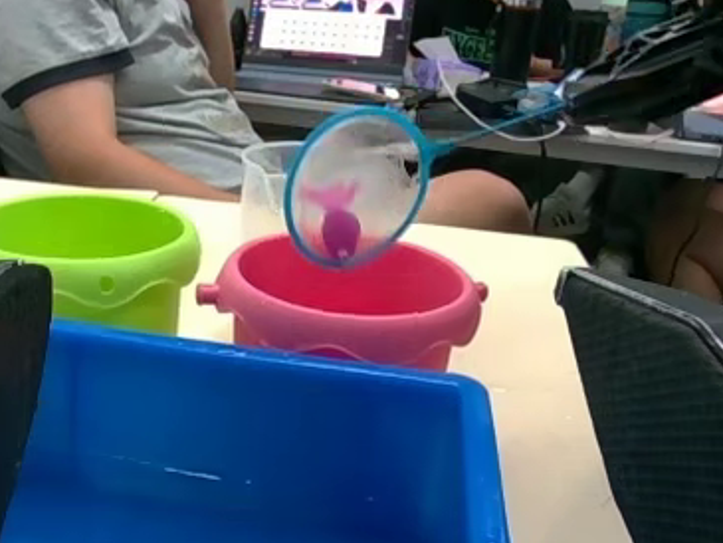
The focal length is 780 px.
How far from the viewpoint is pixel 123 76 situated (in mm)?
1006

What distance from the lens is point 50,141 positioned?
3.058 feet

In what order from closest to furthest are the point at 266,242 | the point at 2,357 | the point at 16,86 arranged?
the point at 2,357
the point at 266,242
the point at 16,86

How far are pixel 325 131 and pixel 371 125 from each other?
22 mm

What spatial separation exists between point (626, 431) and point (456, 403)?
0.698 feet

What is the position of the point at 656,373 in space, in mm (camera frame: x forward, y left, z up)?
(81, -29, -10)

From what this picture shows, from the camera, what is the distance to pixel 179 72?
1064 millimetres

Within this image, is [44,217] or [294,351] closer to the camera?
[294,351]

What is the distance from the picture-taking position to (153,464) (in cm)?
31.1

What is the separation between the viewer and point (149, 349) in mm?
304

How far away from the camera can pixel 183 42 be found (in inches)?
42.87

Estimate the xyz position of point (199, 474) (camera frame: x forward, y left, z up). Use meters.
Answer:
(0.310, 0.065, -0.080)

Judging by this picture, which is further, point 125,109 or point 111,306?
point 125,109

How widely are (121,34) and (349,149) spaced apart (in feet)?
2.330

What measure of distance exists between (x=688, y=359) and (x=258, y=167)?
1.414ft

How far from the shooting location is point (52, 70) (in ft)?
2.986

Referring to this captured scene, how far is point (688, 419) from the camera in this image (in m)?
0.076

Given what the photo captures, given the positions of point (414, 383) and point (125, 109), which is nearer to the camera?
point (414, 383)

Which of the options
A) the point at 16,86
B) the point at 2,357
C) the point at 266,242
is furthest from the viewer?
the point at 16,86

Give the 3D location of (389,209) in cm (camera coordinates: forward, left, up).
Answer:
(38.1, -1.2, 3.1)

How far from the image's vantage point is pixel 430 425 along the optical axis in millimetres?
300

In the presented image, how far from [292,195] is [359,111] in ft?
0.161

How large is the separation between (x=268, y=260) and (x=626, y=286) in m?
0.312
